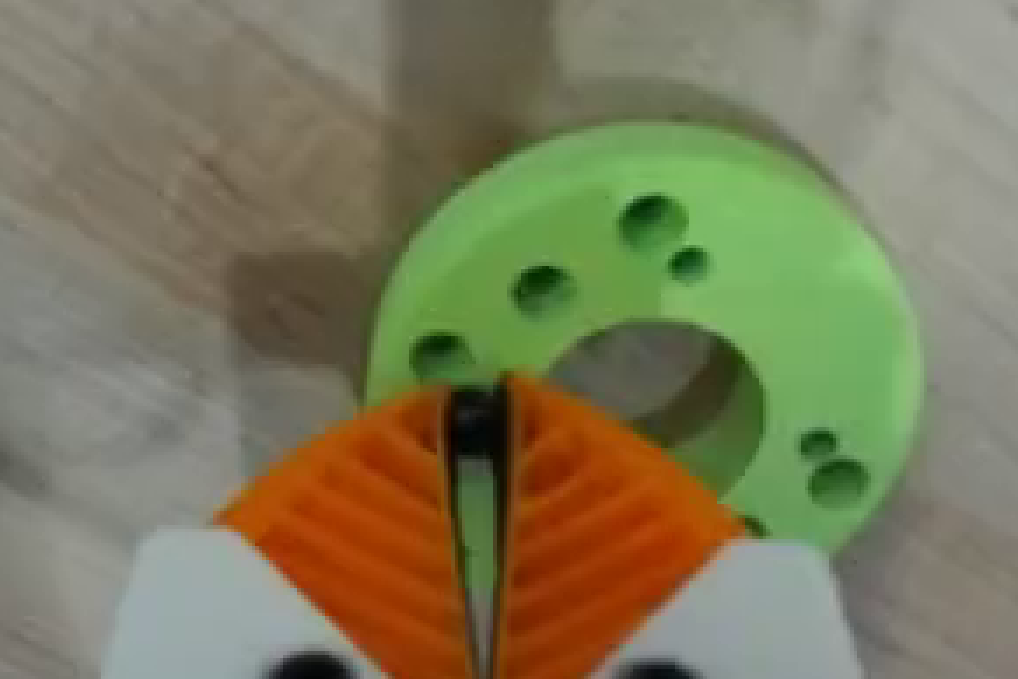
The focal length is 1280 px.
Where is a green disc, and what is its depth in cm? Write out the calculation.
Location: (652, 222)
Opposite edges: (426, 225), (920, 390)
Size in pixels = √((920 − 426)² + (390 − 225)²) = 521 px
Actual size ≈ 8.6 cm
Depth = focal length × actual size / size in pixels = 1280 × 8.6 / 521 = 21.1 cm
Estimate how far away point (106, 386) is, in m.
0.22
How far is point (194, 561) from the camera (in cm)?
15.7
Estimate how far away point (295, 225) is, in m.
0.21
